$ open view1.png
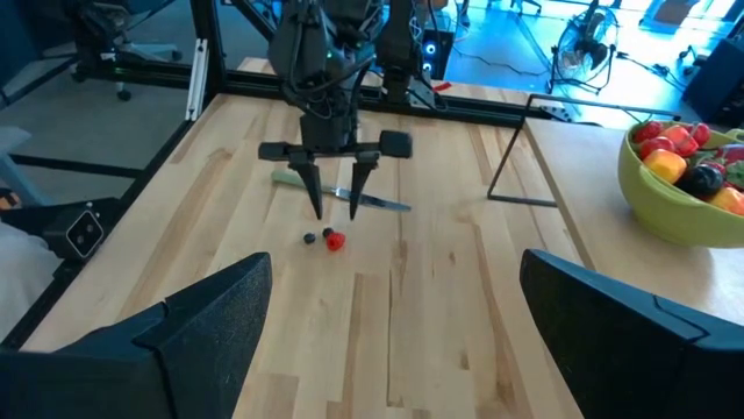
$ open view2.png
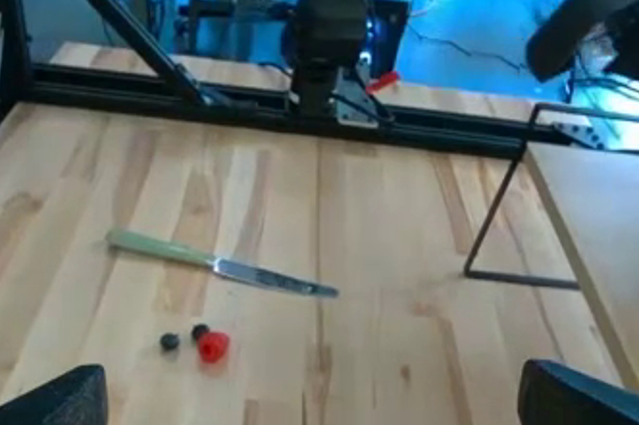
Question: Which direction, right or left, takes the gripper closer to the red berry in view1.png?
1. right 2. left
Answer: 1

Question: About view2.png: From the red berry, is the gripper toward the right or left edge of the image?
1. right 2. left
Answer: 1

